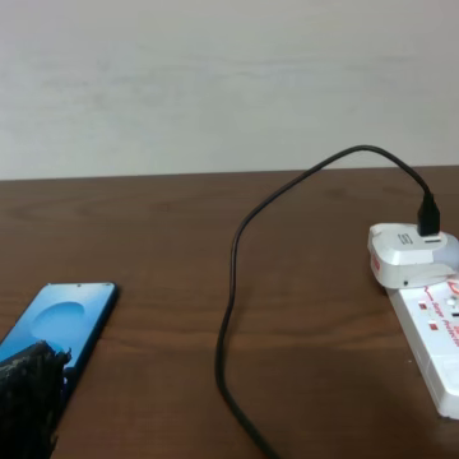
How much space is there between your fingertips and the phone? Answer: About 30.4cm
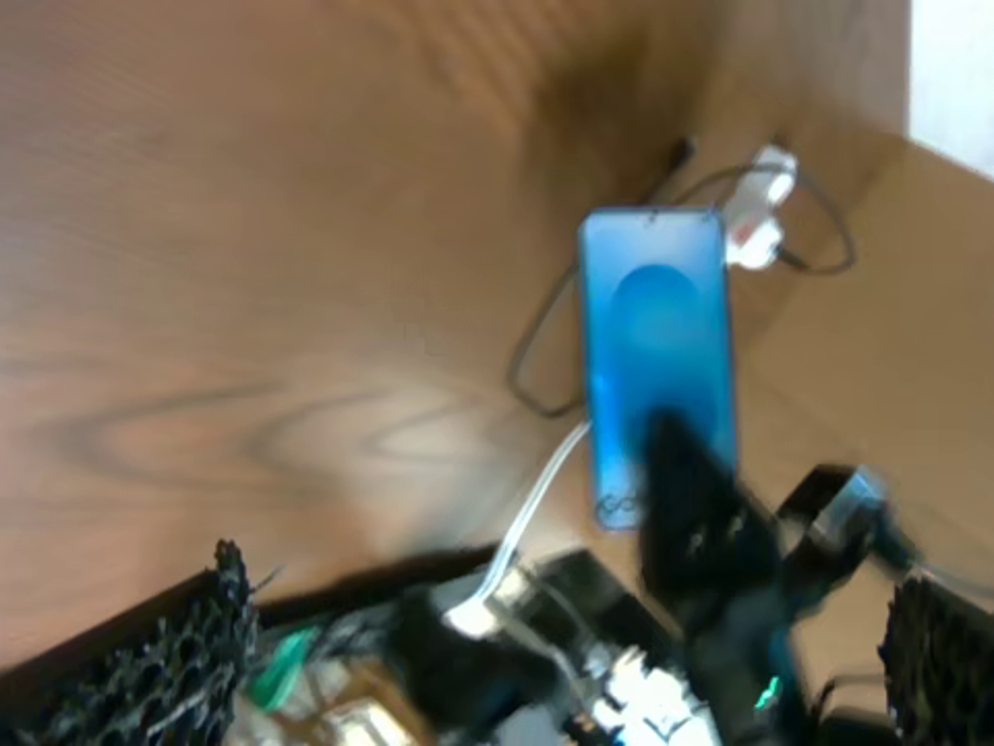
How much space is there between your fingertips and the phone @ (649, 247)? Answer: About 25.5cm
